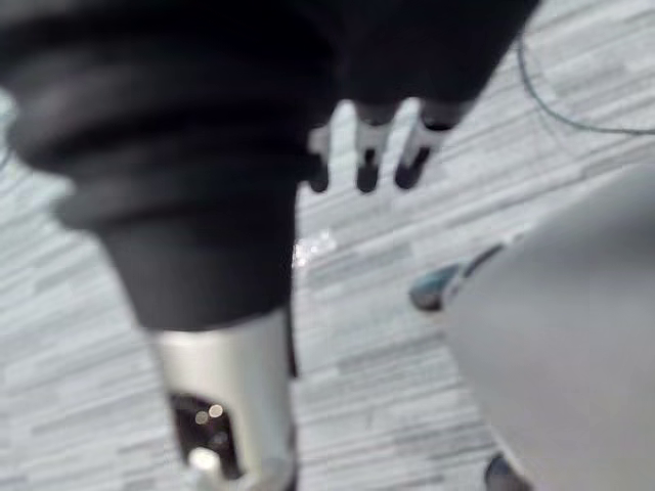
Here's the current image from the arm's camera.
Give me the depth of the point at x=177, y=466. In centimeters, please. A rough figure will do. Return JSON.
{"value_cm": 80}
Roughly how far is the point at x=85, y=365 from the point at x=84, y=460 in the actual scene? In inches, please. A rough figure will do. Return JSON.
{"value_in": 11}
